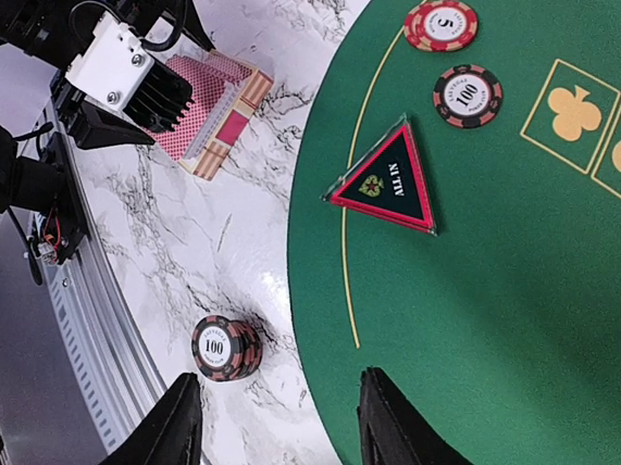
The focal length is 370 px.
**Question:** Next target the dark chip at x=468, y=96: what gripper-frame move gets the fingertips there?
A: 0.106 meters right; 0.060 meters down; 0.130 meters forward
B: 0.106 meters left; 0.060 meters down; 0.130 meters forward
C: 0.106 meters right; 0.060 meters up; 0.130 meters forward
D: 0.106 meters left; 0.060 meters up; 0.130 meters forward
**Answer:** C

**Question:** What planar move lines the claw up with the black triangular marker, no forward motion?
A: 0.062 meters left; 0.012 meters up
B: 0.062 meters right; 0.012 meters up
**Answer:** B

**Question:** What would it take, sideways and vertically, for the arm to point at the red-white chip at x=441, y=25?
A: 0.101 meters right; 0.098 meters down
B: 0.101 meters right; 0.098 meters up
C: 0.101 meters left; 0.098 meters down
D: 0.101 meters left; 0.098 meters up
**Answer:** B

